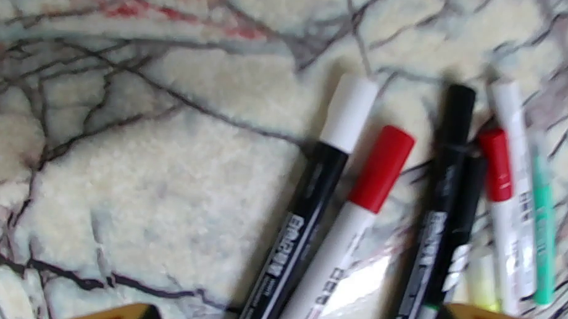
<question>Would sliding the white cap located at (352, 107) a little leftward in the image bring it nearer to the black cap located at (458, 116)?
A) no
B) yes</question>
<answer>A</answer>
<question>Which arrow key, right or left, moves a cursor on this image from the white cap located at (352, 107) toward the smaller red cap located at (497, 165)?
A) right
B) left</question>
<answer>A</answer>
